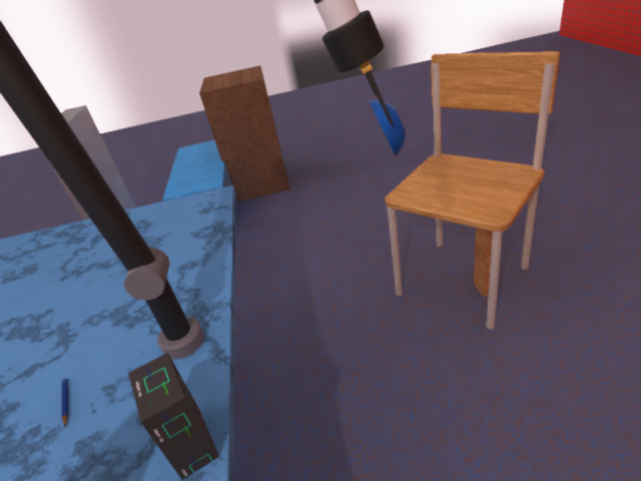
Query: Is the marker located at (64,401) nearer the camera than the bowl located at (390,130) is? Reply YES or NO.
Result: NO
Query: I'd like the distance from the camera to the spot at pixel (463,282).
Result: 177.9 cm or so.
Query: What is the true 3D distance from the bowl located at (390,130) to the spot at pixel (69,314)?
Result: Estimated: 84.4 cm.
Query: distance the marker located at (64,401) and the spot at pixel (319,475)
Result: ~76.2 cm
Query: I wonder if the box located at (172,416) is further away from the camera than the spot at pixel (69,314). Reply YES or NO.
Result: NO
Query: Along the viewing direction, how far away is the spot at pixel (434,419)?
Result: 131.1 cm from the camera.
